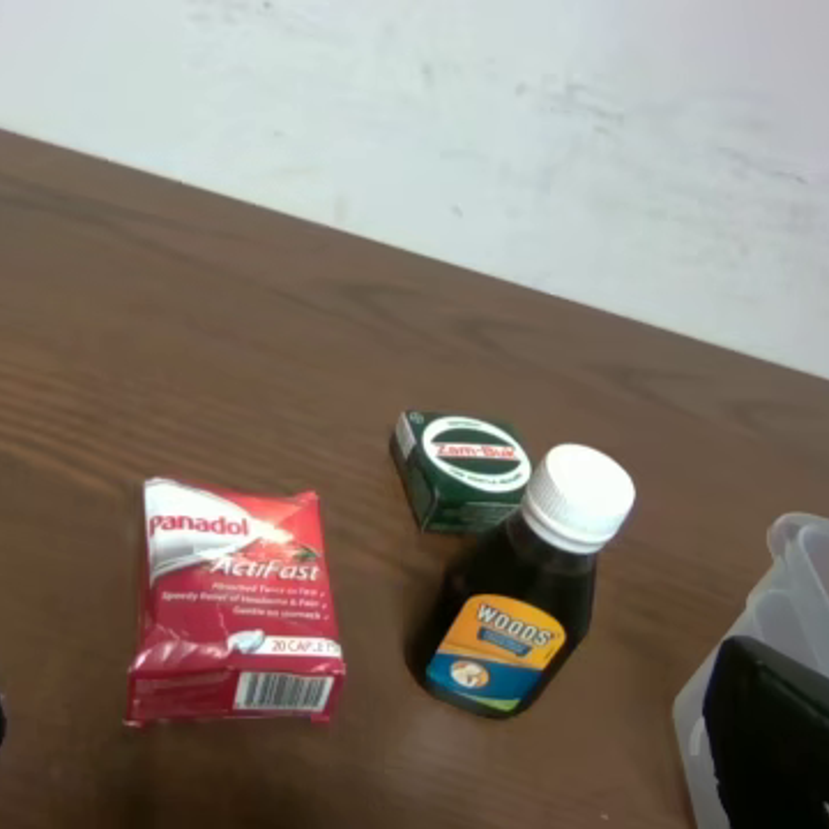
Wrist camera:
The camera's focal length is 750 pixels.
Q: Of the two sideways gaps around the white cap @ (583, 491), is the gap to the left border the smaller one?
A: no
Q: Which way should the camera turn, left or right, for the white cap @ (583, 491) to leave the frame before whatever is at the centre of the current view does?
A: left
